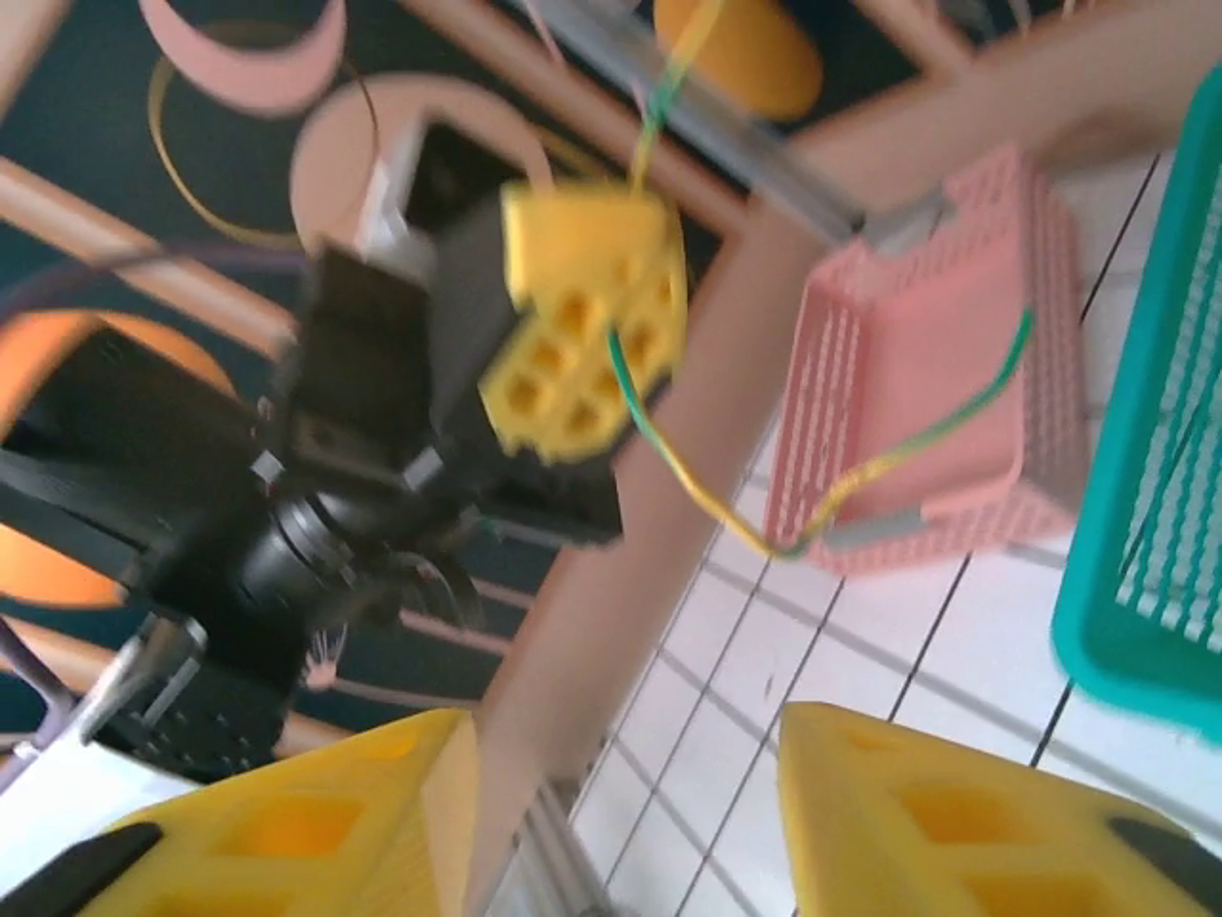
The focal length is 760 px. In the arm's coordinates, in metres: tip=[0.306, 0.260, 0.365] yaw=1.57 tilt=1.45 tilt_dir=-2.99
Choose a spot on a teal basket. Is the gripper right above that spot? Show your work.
Teal basket: pixel (1135, 625)
Where the gripper would land: right of the picture
Error right in the picture: about 0.000 m
Error up in the picture: about 0.161 m
Picture right, in the arm's axes = (cos(yaw), sin(yaw)) = (cos(1.57), sin(1.57)) = (0.001, 1.000)
Picture up, in the arm's axes = (-sin(yaw), cos(yaw)) = (-1.000, 0.001)
Move = error right * picture right + error up * picture up = 0.000 * (0.001, 1.000) + 0.161 * (-1.000, 0.001) = (-0.161, 0.000) m
Goal = tip + move = (0.306, 0.260) + (-0.161, 0.000) = (0.145, 0.260) m
Length of the move = sqrt((-0.161)^2 + 0.000^2) = 0.161 m
Lined up (within 0.02 m)? 0.161 >= 0.02, so no
